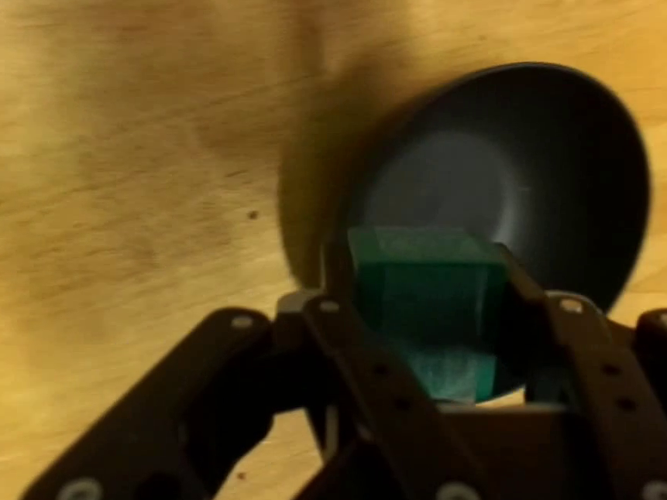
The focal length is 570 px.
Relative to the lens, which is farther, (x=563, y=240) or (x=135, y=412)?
(x=563, y=240)

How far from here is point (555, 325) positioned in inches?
4.75

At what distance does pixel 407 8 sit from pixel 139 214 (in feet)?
0.529

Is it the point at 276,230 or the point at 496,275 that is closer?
the point at 496,275

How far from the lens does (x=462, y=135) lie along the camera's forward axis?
0.276 meters

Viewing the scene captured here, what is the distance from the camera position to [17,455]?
0.926ft

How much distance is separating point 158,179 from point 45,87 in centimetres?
6.1

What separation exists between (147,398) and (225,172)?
193mm

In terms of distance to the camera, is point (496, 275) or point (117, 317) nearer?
point (496, 275)

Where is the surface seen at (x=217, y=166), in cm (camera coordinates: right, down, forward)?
(-5.6, -4.1, 27.3)

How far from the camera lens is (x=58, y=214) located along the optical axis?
0.259 metres

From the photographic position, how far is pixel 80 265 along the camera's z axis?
0.877ft

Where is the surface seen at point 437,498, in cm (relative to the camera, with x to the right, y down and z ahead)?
(1.3, 3.0, 6.9)

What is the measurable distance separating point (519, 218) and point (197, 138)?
0.165m

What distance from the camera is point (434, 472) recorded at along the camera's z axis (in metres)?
0.073

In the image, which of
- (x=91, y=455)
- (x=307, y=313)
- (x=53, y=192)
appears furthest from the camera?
(x=53, y=192)

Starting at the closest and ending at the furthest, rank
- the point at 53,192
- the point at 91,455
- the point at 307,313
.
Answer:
1. the point at 91,455
2. the point at 307,313
3. the point at 53,192

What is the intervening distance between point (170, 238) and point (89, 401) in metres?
0.094

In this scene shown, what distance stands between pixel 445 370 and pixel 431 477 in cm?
7.5

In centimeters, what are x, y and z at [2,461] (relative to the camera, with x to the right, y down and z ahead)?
(-16.6, 10.7, 28.1)

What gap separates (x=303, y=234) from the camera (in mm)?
294

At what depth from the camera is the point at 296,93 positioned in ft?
0.895

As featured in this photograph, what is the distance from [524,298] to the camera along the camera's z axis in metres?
0.136
